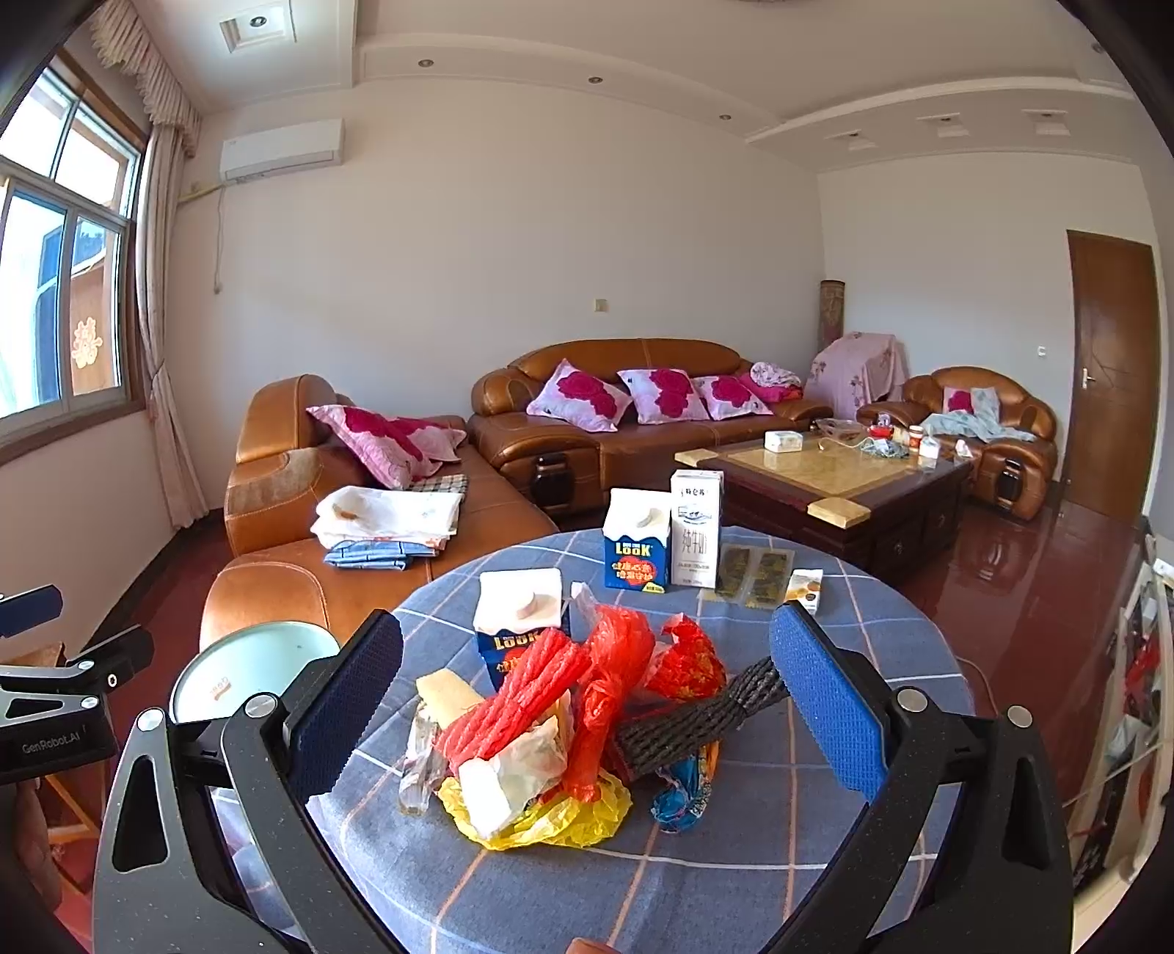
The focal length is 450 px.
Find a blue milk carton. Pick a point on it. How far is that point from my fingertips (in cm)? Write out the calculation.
Where the fingertips would meet: at (584, 606), depth ≈ 12.9 cm
Blue milk carton: at (637, 514), depth ≈ 48.3 cm
Forward = object depth - fingertip depth = 48.3 - 12.9 = 35.4 cm
Right of the fingertips ≈ 6.0 cm
Down from the fingertips ≈ -0.1 cm
Total distance = sqrt(forward^2 + right^2 + down^2) = sqrt(35.4^2 + 6.0^2 + (-0.1)^2) = 35.9 cm
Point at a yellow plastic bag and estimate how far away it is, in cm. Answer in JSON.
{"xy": [569, 823], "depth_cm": 19.6}
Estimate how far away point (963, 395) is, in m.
2.279
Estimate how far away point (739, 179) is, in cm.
317.4
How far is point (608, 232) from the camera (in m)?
2.850
